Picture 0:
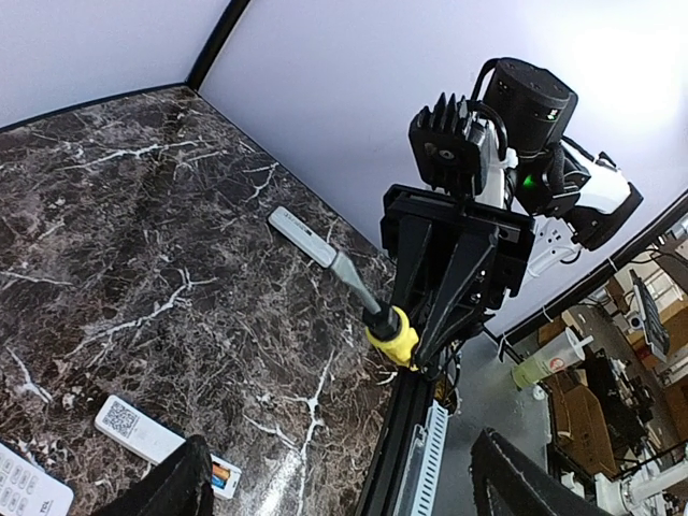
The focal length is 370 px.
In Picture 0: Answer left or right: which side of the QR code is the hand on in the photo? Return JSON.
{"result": "right"}
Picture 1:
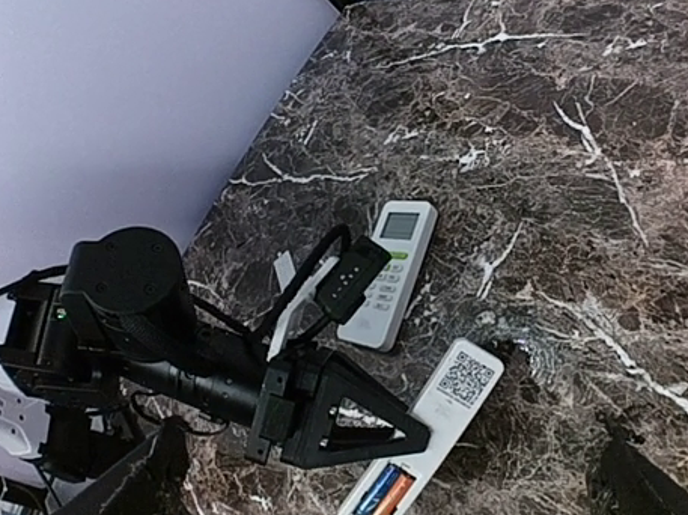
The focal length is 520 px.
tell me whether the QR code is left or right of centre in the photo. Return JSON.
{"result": "right"}
